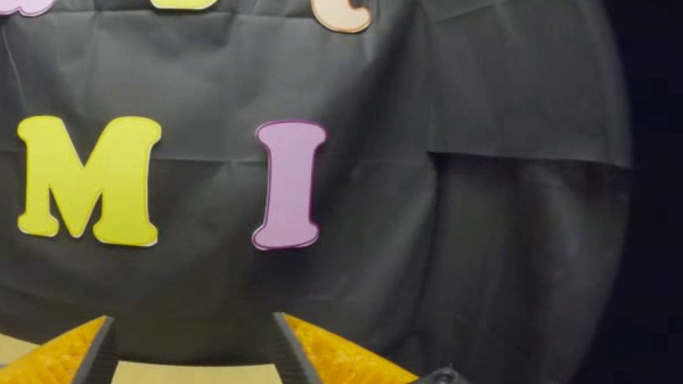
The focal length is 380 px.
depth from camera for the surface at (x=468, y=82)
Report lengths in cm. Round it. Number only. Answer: 92
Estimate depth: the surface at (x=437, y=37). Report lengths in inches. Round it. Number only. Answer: 38
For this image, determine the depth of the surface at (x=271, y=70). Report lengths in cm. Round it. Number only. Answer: 79
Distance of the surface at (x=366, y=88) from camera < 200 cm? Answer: Yep
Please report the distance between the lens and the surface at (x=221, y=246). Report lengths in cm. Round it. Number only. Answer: 76
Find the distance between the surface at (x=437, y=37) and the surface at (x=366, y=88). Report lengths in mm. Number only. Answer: 329
